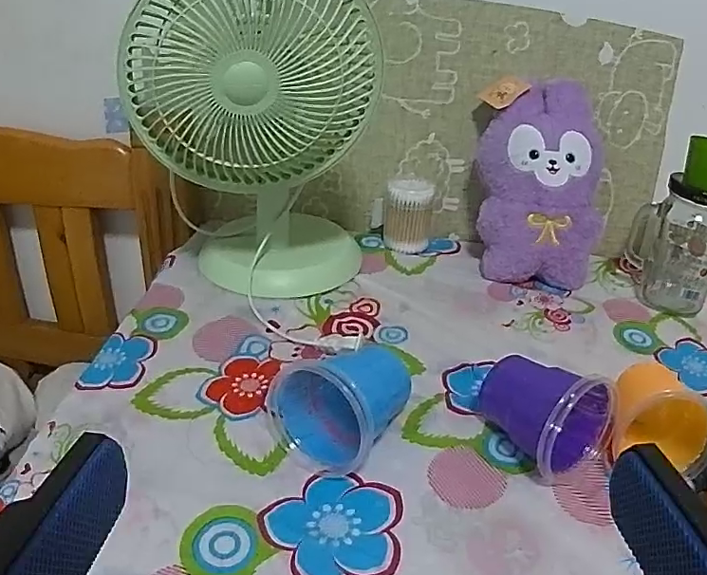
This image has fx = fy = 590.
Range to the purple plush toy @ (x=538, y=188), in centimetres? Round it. about 57 centimetres
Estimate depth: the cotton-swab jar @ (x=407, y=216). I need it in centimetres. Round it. about 65 centimetres
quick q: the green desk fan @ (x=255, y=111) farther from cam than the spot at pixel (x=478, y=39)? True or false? false
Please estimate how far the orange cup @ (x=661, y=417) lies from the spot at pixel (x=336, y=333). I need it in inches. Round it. about 11 inches
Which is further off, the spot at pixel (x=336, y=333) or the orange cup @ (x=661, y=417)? the spot at pixel (x=336, y=333)
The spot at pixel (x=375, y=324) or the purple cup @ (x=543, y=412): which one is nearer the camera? the purple cup @ (x=543, y=412)
